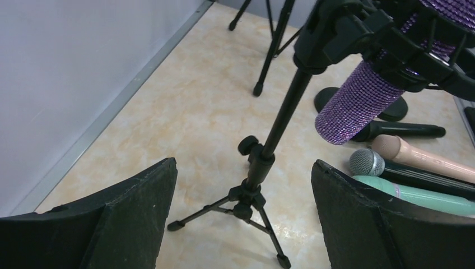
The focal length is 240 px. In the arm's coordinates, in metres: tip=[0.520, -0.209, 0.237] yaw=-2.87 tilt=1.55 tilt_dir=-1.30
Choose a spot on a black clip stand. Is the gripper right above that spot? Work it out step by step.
Black clip stand: at (324, 46)
Going straight down, the gripper lands at: (222, 252)
Gap right in the image ≈ 0.038 m
Gap up in the image ≈ 0.041 m
Image right, in the arm's axes = (cos(yaw), sin(yaw)) = (cos(-2.87), sin(-2.87)) = (-0.963, -0.268)
Image up, in the arm's axes = (-sin(yaw), cos(yaw)) = (0.268, -0.963)
Move = gap right × image right + gap up × image up = 0.038 × (-0.963, -0.268) + 0.041 × (0.268, -0.963) = (-0.026, -0.050) m
Goal = tip + move = (0.520, -0.209) + (-0.026, -0.050) = (0.494, -0.259) m
Length of the move = √((-0.026)² + (-0.050)²) = 0.056 m
Lined up (within 0.02 m)? 0.056 ≥ 0.02, so no
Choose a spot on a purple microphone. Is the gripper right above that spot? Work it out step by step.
Purple microphone: at (367, 93)
Going straight down, the gripper lands at: (222, 252)
Gap right in the image ≈ 0.079 m
Gap up in the image ≈ 0.042 m
Image right, in the arm's axes = (cos(yaw), sin(yaw)) = (cos(-2.87), sin(-2.87)) = (-0.963, -0.268)
Image up, in the arm's axes = (-sin(yaw), cos(yaw)) = (0.268, -0.963)
Move = gap right × image right + gap up × image up = 0.079 × (-0.963, -0.268) + 0.042 × (0.268, -0.963) = (-0.065, -0.062) m
Goal = tip + move = (0.520, -0.209) + (-0.065, -0.062) = (0.455, -0.271) m
Length of the move = √((-0.065)² + (-0.062)²) = 0.090 m
Lined up (within 0.02 m)? 0.090 ≥ 0.02, so no
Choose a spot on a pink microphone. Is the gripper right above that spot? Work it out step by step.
Pink microphone: at (395, 149)
Going straight down, the gripper lands at: (222, 252)
Gap right in the image ≈ 0.293 m
Gap up in the image ≈ 0.168 m
Image right, in the arm's axes = (cos(yaw), sin(yaw)) = (cos(-2.87), sin(-2.87)) = (-0.963, -0.268)
Image up, in the arm's axes = (-sin(yaw), cos(yaw)) = (0.268, -0.963)
Move = gap right × image right + gap up × image up = 0.293 × (-0.963, -0.268) + 0.168 × (0.268, -0.963) = (-0.237, -0.240) m
Goal = tip + move = (0.520, -0.209) + (-0.237, -0.240) = (0.283, -0.449) m
Length of the move = √((-0.237)² + (-0.240)²) = 0.337 m
Lined up (within 0.02 m)? 0.337 ≥ 0.02, so no
